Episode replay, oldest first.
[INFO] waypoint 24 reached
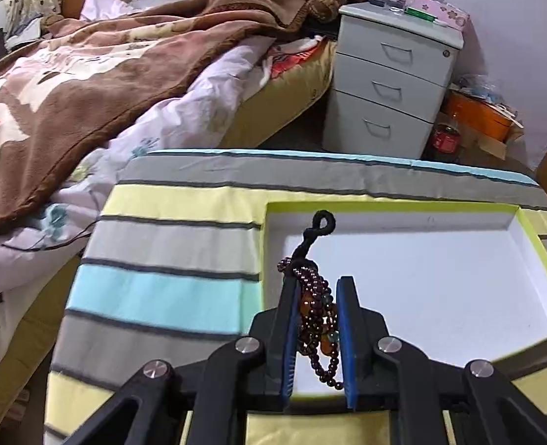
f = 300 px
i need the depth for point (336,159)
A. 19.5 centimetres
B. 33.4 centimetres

B.

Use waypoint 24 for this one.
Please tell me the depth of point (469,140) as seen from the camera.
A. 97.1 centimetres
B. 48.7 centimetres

A.

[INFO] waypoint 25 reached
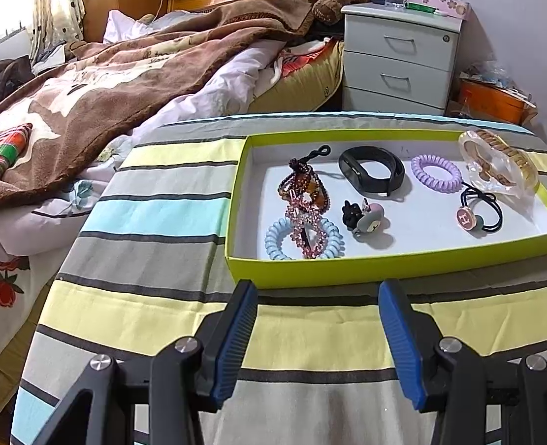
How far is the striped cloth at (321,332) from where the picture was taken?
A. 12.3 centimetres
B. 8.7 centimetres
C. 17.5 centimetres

C.

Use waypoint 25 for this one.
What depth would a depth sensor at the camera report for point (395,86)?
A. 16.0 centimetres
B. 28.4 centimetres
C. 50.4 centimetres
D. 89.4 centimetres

D.

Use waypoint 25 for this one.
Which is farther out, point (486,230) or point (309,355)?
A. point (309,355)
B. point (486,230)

B.

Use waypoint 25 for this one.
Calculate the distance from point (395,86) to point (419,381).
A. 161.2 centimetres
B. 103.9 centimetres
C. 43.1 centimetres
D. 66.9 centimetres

B.

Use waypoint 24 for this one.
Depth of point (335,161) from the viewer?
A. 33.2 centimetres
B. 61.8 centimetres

A.

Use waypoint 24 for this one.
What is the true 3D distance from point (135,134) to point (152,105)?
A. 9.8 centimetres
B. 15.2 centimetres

A.

